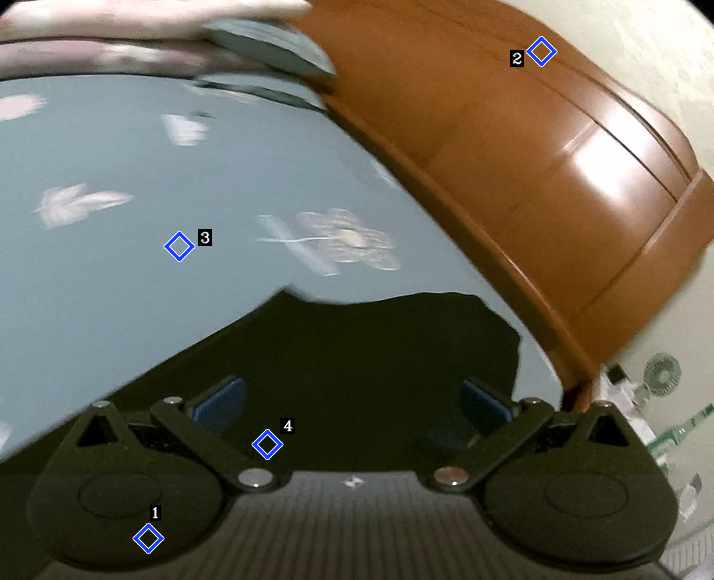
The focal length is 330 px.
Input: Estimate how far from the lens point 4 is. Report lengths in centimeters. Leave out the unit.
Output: 23.6
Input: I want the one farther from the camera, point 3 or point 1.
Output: point 3
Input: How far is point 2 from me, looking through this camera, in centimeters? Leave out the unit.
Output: 57.0
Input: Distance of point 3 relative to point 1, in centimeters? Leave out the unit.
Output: 34.4
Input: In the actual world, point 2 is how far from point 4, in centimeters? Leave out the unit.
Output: 98.9
